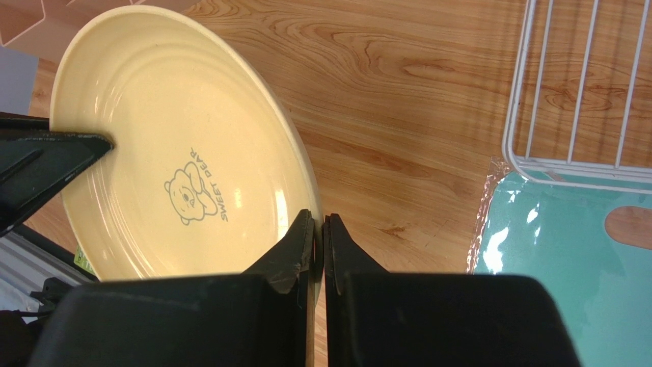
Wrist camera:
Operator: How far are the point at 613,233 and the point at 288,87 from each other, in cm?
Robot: Around 32.3cm, point to point.
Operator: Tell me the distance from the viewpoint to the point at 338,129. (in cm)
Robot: I'd say 34.2cm.
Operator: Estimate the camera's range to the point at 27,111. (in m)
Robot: Around 0.522m.
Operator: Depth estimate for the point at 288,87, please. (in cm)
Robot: 36.2cm.
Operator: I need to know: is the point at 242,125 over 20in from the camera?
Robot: no
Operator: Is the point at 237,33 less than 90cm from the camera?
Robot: yes
